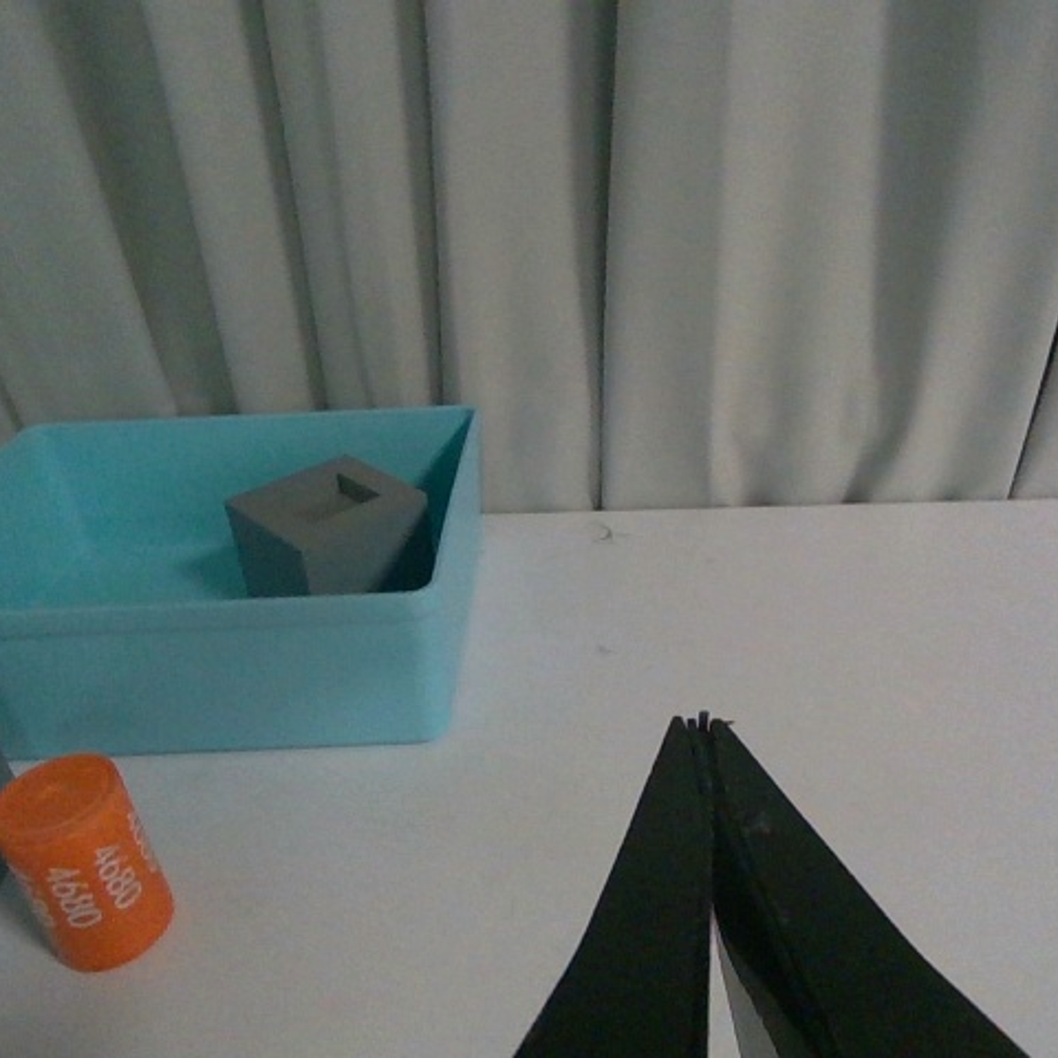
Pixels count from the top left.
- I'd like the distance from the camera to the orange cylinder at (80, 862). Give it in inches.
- It's 13.2 inches away.
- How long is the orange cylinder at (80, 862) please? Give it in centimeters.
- Roughly 9.2 centimeters.
